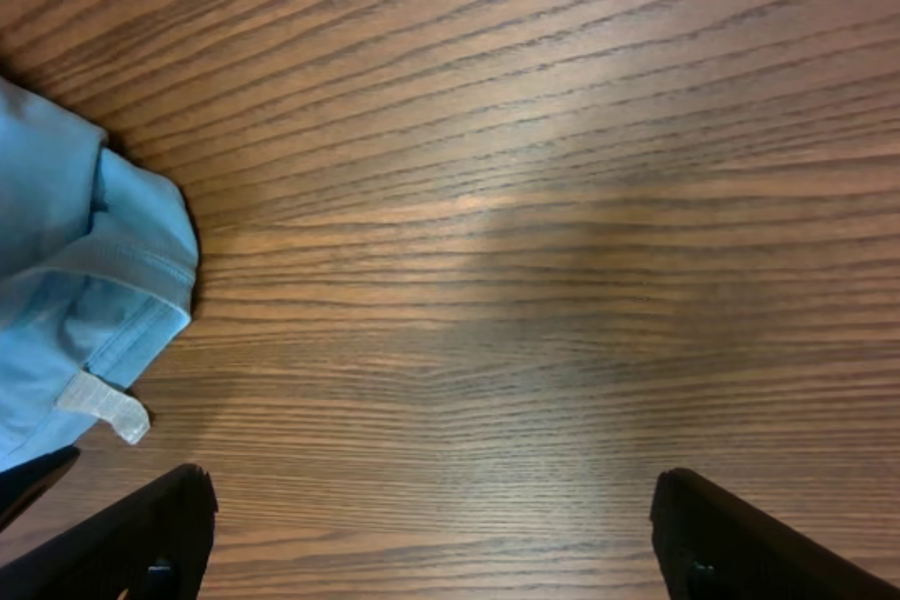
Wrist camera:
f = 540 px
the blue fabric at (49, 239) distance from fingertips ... 24 cm
